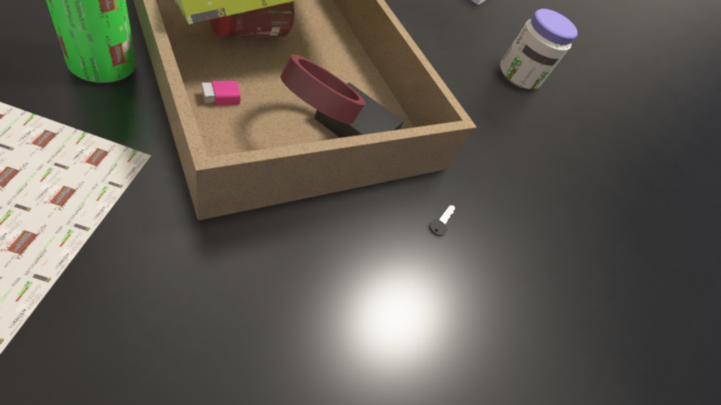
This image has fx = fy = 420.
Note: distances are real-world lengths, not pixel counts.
The spot at pixel (22, 163) and the spot at pixel (543, 47) sit about 65.7 centimetres from each other.
The distance between the lens and the jar at (537, 49) is 63.3 centimetres.
Of the spot at pixel (418, 53) and the spot at pixel (253, 204), the one with the larger depth is the spot at pixel (418, 53).
Looking at the spot at pixel (15, 13) and the spot at pixel (568, 45), what sits nearer the lens is the spot at pixel (15, 13).
The z-distance from the camera to the key at (441, 222) is 47.2 centimetres.
From the camera's viewpoint, the closer of the spot at pixel (39, 267) and the plug at (221, 92) is the spot at pixel (39, 267).
The straight-line distance between the key at (441, 222) and the plug at (221, 92) is 28.4 centimetres.
The spot at pixel (543, 47) appears at a camera distance of 62.7 centimetres.
